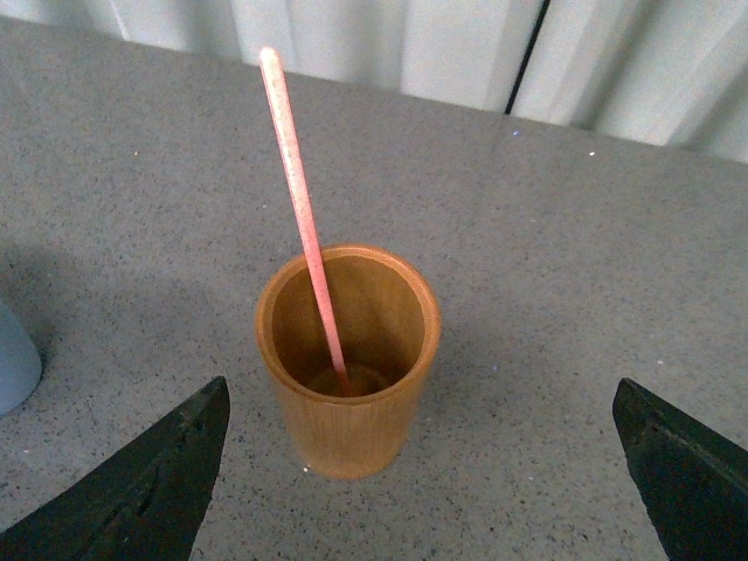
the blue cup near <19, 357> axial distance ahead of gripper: 14.6 cm
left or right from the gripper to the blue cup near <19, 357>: left
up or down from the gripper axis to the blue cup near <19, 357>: down
